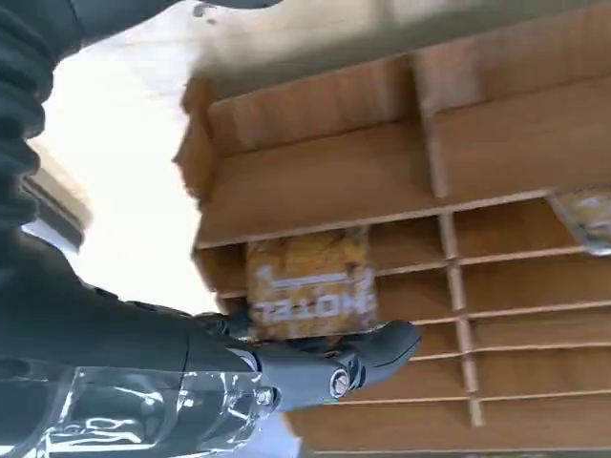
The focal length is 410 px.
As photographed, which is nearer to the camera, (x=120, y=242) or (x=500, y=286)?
(x=500, y=286)

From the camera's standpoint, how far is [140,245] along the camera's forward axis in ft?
0.945

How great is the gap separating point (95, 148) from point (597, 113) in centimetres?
22.6

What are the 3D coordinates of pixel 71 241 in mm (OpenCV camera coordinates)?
(-143, 8, 255)

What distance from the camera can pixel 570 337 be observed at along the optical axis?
172 mm

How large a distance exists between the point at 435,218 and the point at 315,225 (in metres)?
0.053

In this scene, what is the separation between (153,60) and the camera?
180mm

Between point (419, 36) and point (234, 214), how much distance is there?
4.17 inches

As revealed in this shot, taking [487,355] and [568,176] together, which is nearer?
[568,176]

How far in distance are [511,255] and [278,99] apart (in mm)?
114

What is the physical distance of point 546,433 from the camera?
0.196 meters

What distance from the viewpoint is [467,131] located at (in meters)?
0.164

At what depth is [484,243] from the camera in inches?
6.27

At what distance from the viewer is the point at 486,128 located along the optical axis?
0.530 feet

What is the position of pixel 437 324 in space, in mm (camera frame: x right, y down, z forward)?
(62, 45, 192)

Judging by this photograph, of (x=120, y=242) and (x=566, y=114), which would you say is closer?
(x=566, y=114)

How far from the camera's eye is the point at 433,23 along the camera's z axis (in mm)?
164

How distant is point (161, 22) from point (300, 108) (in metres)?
0.065

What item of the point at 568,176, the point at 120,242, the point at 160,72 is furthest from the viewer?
the point at 120,242

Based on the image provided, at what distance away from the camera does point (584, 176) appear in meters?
0.133

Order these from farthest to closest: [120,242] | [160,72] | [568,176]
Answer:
[120,242]
[160,72]
[568,176]

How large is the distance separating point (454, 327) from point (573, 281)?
0.053 metres

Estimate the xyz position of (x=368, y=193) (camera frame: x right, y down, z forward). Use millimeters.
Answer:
(24, -14, 161)
